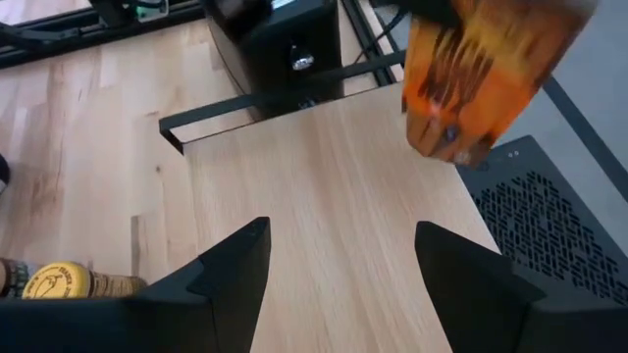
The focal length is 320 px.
Operator: If a robot sorting these two by position mixed up its rule and ordered them right-to-left instead of left-to-right, which comes first, the tan-lidded jar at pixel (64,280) or the orange spice pouch?
Robot: the orange spice pouch
Operator: If you ran np.flipud on the photo, which side would the orange spice pouch appear on, right or left?
Robot: right
Operator: Cutting away the image from the bottom up, is the tan-lidded jar gone before the orange spice pouch?
Robot: yes
Operator: Does hugging the right side of the frame give less or more clearance from the tan-lidded jar than hugging the left side?
Robot: more
Operator: With y growing downward, would a filter keeping objects whose y is smaller than the y of the orange spice pouch keep the tan-lidded jar?
Robot: no
Operator: Which of the orange spice pouch or the tan-lidded jar could the wrist camera touch with a longer straight move?
Robot: the tan-lidded jar
